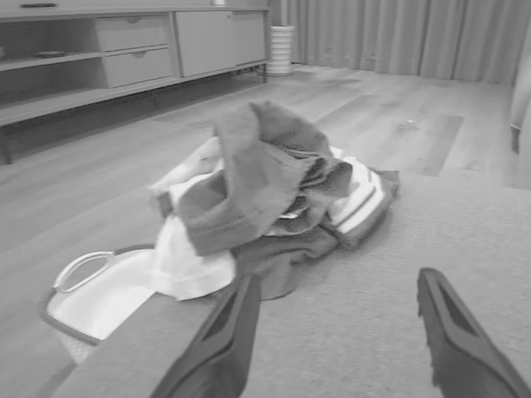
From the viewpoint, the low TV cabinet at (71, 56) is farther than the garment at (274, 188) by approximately 1.57 m.
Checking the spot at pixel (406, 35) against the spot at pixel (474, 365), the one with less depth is the spot at pixel (474, 365).
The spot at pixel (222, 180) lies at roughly 0.32 m from the camera.
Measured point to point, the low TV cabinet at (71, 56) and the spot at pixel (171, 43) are 0.57 m apart.
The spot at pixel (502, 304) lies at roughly 0.26 m from the camera.
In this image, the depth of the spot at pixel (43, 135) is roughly 2.05 m.
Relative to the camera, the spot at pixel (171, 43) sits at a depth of 2.32 m.
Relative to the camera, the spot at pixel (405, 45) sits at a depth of 3.64 m.
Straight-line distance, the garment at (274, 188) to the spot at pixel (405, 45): 3.80 m.
